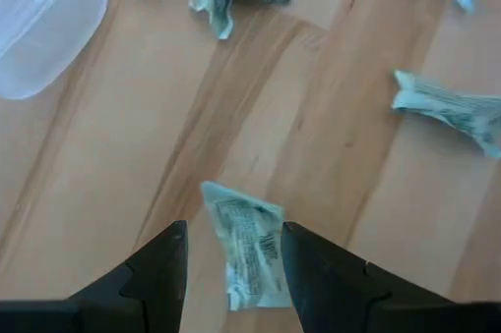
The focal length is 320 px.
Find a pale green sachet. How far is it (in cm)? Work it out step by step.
Location: (246, 217)
Edges: (241, 193), (251, 308)
Size in pixels = √((251 - 241)² + (308 - 193)²) = 115 px
True size ≈ 4.8 cm
Depth = focal length × true size / size in pixels = 320 × 4.8 / 115 = 13.4 cm
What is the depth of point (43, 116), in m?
0.14
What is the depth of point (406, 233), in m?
0.13
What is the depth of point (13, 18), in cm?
13.1
